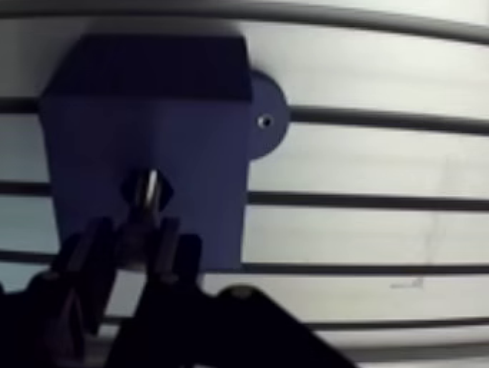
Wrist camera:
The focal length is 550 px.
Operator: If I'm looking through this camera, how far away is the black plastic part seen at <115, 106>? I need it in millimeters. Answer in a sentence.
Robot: The black plastic part seen at <115, 106> lies at roughly 182 mm from the camera.
